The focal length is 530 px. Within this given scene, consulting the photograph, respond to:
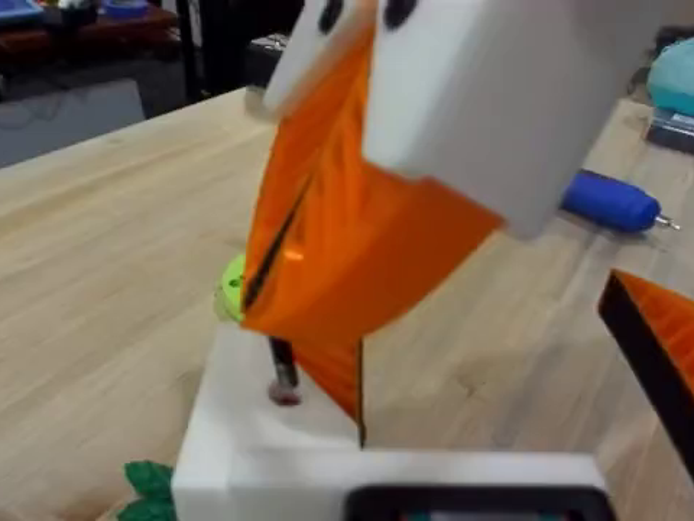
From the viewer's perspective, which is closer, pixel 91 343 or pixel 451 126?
pixel 451 126

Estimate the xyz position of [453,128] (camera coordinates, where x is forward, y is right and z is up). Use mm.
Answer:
(88, 18, 22)

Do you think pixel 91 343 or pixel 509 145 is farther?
pixel 91 343

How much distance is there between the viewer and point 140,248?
0.470 m

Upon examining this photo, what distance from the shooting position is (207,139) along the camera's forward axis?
650 millimetres

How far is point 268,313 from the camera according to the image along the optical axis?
12.9 centimetres

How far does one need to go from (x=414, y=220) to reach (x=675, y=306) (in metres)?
0.062

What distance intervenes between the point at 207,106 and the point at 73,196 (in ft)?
0.859

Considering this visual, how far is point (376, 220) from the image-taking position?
0.331 feet

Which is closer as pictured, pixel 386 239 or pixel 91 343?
pixel 386 239

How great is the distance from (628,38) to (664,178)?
2.114ft

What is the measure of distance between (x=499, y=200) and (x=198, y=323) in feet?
1.112

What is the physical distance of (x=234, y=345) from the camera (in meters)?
0.130

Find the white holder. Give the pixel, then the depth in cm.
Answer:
(318,456), 10.1 cm

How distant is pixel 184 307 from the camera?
0.412 m

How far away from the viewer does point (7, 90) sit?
1.377 meters

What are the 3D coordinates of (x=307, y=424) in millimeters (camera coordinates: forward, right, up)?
(117, -9, -37)

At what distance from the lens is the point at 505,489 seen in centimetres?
9.4
